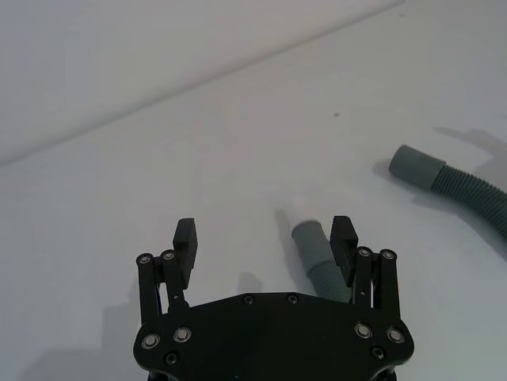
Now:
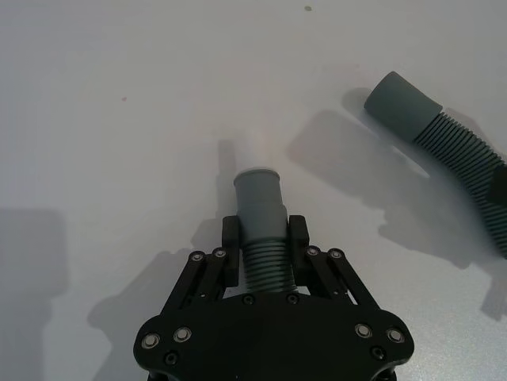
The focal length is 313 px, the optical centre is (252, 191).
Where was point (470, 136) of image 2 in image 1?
[471, 177]
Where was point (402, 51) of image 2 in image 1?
[411, 128]
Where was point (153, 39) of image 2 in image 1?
[238, 152]
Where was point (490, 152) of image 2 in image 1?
[490, 186]
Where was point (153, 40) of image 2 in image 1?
[238, 153]
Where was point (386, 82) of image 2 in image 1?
[400, 152]
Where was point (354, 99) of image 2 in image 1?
[381, 167]
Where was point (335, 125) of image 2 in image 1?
[370, 187]
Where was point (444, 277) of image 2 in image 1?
[482, 285]
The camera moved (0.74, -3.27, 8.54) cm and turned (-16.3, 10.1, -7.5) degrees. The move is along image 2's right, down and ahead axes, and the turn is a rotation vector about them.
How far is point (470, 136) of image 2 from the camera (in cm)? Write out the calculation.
Same point in image 1: (471, 177)
Lens distortion: small
With the camera's turn undone = (471, 177) rotated by (16.3, -10.1, 7.5) degrees = (409, 115)
Parallax in x = 409 - 470 = -61 px
Pixels from centre = 409 - 252 = 157 px
Depth = (focal length * move right - pixels from centre * move ahead) / parallax = (313 * 0.74 - 157 * 8.54) / (-61) = (231.62 - 1340.78) / (-61) = -1109.16 / (-61) = 18.2 cm
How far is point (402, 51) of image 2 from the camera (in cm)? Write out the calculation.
Same point in image 1: (411, 128)
Lens distortion: small
With the camera's turn undone = (411, 128) rotated by (16.3, -10.1, 7.5) degrees = (370, 55)
Parallax in x = 370 - 402 = -32 px
Pixels from centre = 370 - 252 = 118 px
Depth = (focal length * move right - pixels from centre * move ahead) / parallax = (313 * 0.74 - 118 * 8.54) / (-32) = (231.62 - 1007.72) / (-32) = -776.1 / (-32) = 24.3 cm
